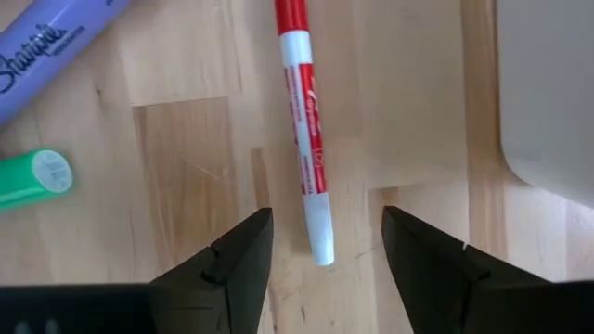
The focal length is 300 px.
1. Scanning the image like a line of Arabic text, which would you come to first, the green marker at column 33, row 178 or the red-and-white marker at column 303, row 121?
The red-and-white marker.
2. In the camera image, which way should you not move to go from the red-and-white marker at column 303, row 121 toward the purple marker at column 51, row 42, left or right?
Right.
3. If someone viewed this photo upside down, would the red-and-white marker at column 303, row 121 look higher than the green marker at column 33, row 178 to them?
No.
4. Which way, right or left, would I slide the gripper in a photo edit to move it away from the green marker at column 33, row 178?
Right.
